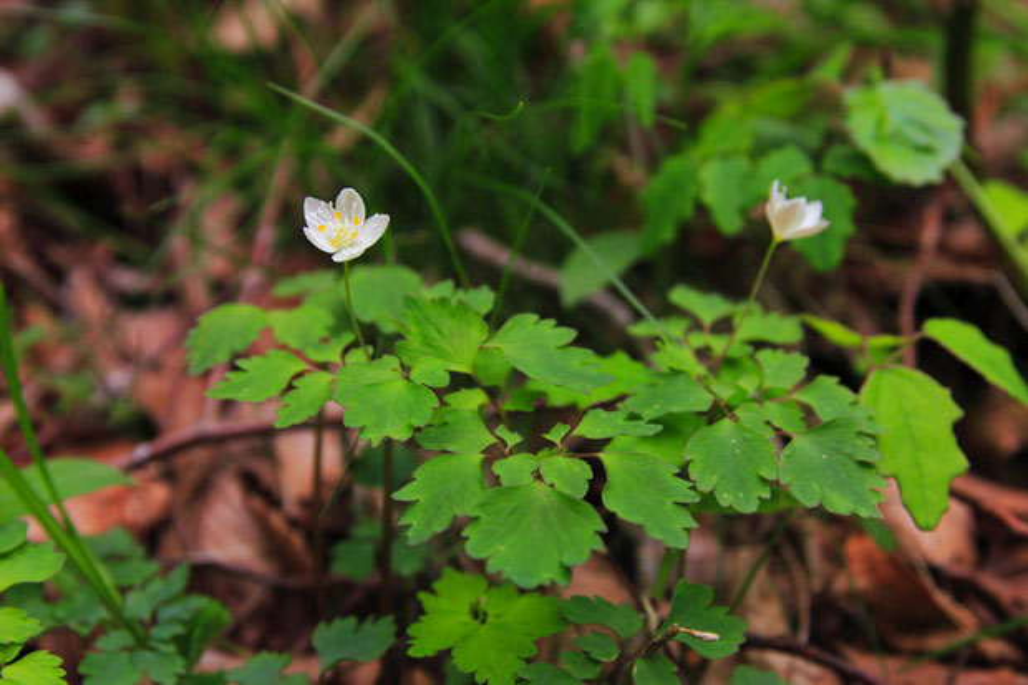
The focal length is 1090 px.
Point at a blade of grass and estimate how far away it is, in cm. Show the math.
Position in the image: (398, 161)
Endpoints: (276, 83), (470, 284)
Apparent size = sqrt((470 - 276)^2 + (284 - 83)^2) = 279 px
Real size: about 5.8 cm
Distance from the camera = focal length * real size / apparent size = 1090 * 5.8 / 279 = 22.7 cm
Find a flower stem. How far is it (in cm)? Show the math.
Position in the image: (317, 523)
Endpoints: (317, 619), (319, 412)
Apparent size = sqrt((319 - 317)^2 + (619 - 412)^2) = 207 px
Real size: about 4.8 cm
Distance from the camera = focal length * real size / apparent size = 1090 * 4.8 / 207 = 25.3 cm
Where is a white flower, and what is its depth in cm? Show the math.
Position in the image: (342, 226)
Endpoints: (304, 218), (382, 233)
Apparent size = sqrt((382 - 304)^2 + (233 - 218)^2) = 79 px
Real size: about 1.5 cm
Distance from the camera = focal length * real size / apparent size = 1090 * 1.5 / 79 = 20.7 cm
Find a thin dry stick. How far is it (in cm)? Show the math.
Position in the image: (204, 438)
Endpoints: (116, 460), (340, 422)
Apparent size = sqrt((340 - 116)^2 + (460 - 422)^2) = 227 px
Real size: about 6.0 cm
Distance from the camera = focal length * real size / apparent size = 1090 * 6.0 / 227 = 28.8 cm
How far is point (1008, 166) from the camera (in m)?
0.394
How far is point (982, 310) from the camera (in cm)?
33.8
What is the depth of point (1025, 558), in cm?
28.9
